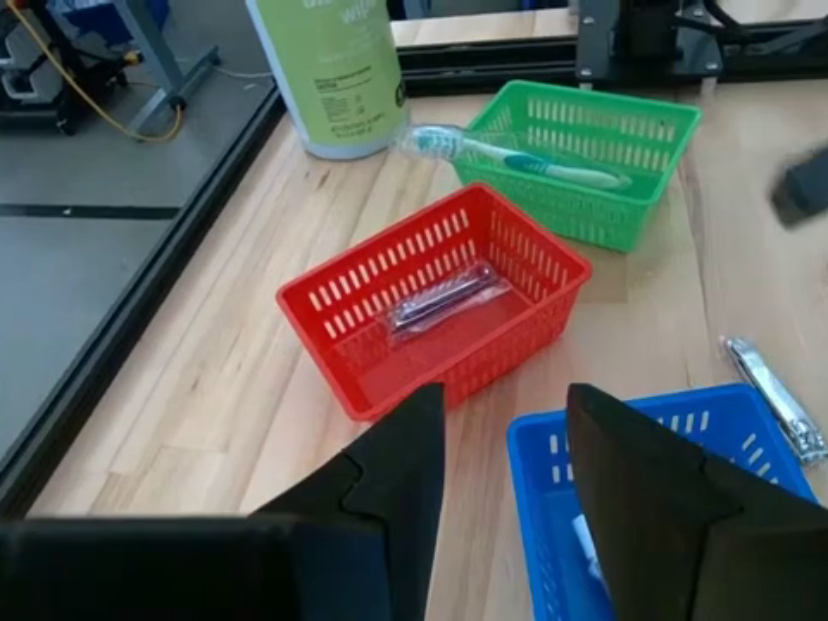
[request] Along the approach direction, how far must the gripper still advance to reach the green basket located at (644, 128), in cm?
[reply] Around 34 cm to go.
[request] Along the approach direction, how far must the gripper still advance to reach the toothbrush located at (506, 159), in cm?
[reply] Around 31 cm to go.
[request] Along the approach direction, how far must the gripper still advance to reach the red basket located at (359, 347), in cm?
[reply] Around 24 cm to go.
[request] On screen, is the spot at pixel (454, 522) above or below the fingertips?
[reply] In the image, the spot at pixel (454, 522) is below the fingertips.
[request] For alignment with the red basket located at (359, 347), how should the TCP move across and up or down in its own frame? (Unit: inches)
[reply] To center the red basket located at (359, 347) on the tool axis, the gripper moves 3 in to the left and 3 in down.
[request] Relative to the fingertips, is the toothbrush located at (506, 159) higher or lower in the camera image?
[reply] In the camera image, the toothbrush located at (506, 159) appears higher than the fingertips.
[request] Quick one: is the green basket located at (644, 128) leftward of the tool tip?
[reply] no
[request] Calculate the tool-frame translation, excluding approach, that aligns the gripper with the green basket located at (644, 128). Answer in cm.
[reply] To center the green basket located at (644, 128) on the tool axis, the gripper moves 13 cm to the right and 4 cm up.
